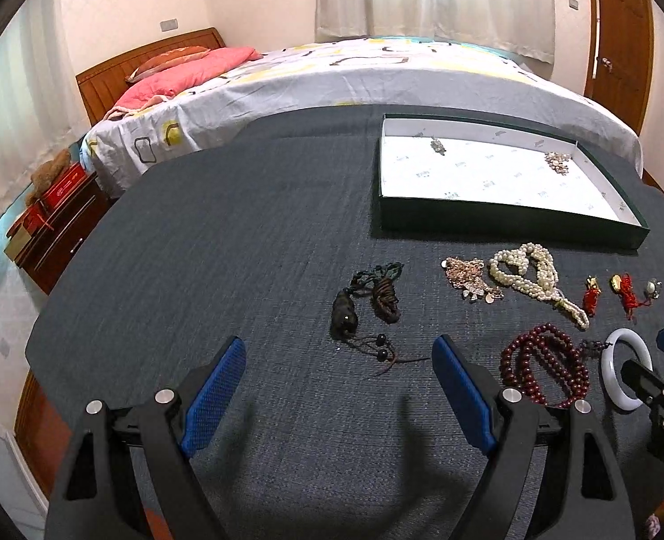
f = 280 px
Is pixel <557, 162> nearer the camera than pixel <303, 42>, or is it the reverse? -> pixel <557, 162>
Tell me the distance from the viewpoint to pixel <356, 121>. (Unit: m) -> 0.441 meters
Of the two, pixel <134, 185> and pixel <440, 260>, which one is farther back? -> pixel <134, 185>
